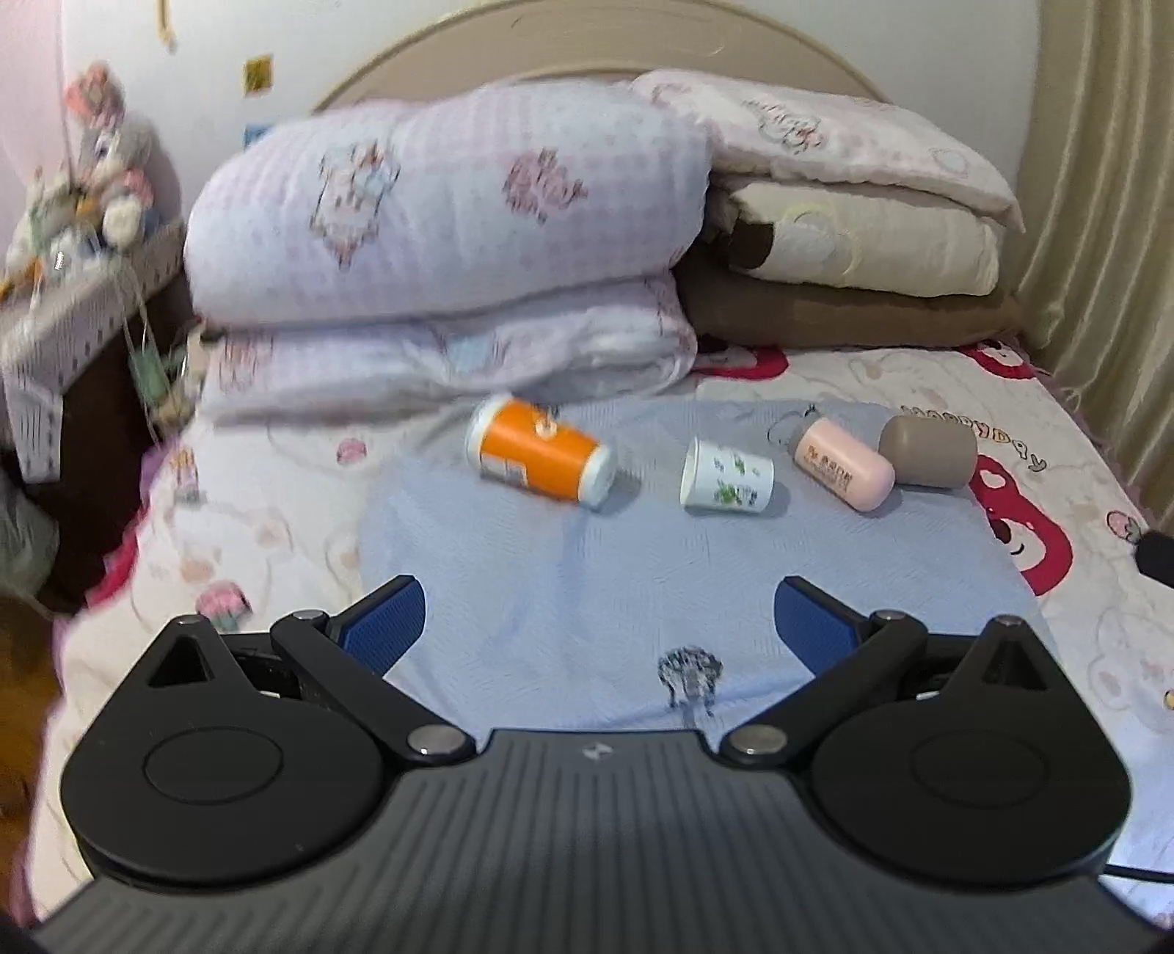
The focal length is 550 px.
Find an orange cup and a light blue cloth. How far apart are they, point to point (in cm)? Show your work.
Orange cup: pixel (515, 442), depth ~ 51.6 cm
Light blue cloth: pixel (560, 610), depth ~ 44.8 cm
Gap in the image plane ~ 15.1 cm
Depth gap = 51.6 - 44.8 = 6.8 cm
Distance = sqrt(gap in the image plane**2 + depth gap**2) = sqrt(15.1**2 + 6.8**2) = 16.6 cm
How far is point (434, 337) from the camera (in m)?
0.630
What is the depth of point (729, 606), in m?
0.449
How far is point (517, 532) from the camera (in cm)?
51.3
